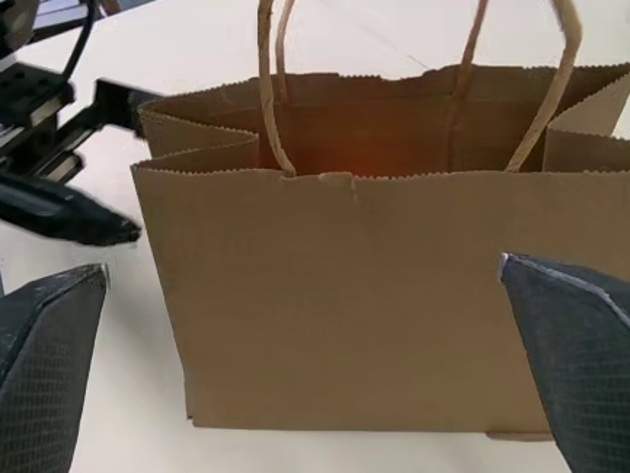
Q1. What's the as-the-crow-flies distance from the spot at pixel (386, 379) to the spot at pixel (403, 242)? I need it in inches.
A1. Straight line: 3 inches.

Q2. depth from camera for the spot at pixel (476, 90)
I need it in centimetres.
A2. That's 23 centimetres.

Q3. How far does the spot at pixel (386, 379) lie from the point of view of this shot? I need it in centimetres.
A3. 26 centimetres from the camera.

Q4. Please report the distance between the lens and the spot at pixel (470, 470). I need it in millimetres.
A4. The depth is 274 millimetres.

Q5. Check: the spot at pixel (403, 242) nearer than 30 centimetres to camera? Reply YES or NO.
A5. YES

